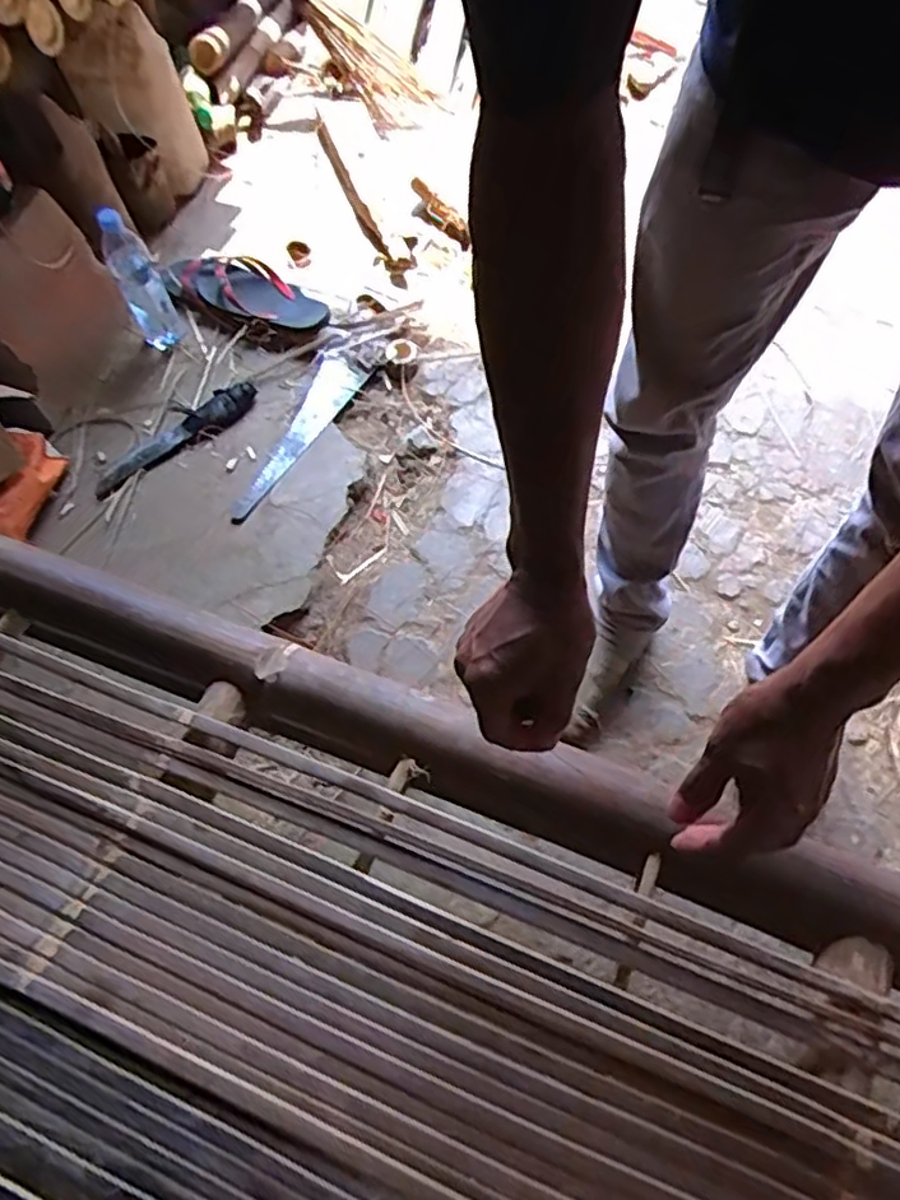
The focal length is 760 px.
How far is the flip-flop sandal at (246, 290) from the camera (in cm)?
135.2
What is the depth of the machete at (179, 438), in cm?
121.5
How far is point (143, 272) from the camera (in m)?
1.214
